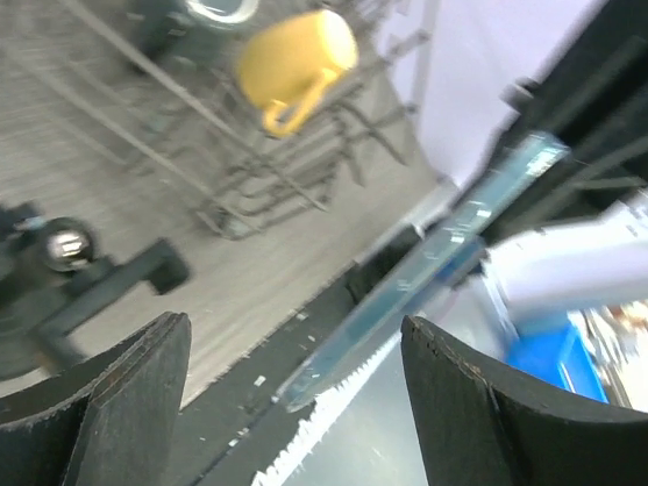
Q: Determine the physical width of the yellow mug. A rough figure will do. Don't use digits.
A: twelve centimetres
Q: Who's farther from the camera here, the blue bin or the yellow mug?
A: the blue bin
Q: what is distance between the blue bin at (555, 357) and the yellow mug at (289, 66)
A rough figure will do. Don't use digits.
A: sixty-five centimetres
